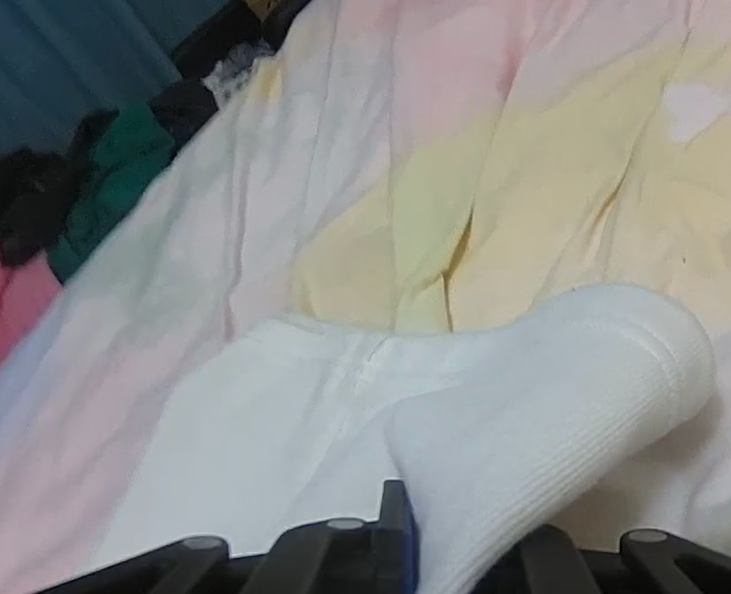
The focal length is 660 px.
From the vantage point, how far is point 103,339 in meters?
0.406

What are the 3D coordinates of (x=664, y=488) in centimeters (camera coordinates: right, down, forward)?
(7.6, 4.8, 15.1)

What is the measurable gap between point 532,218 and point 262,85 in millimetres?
362

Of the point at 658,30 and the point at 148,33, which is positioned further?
the point at 148,33

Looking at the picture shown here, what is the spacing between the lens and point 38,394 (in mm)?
411

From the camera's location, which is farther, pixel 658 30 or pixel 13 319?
pixel 13 319

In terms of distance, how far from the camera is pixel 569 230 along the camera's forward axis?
258 mm

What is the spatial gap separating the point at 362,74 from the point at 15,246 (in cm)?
95.1

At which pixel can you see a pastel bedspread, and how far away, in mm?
[715, 80], 268 mm

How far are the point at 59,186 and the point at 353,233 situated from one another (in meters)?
1.024

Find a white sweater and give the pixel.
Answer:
(263, 408)

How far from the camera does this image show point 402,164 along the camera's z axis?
0.354m

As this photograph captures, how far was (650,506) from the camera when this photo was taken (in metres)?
0.148

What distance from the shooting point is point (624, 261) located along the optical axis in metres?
0.231

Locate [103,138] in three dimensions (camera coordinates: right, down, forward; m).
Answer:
(-0.494, -0.301, 1.150)

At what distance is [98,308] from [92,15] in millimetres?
1318

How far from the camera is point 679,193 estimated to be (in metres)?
0.237

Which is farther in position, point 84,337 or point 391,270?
point 84,337

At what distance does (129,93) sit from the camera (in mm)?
1515
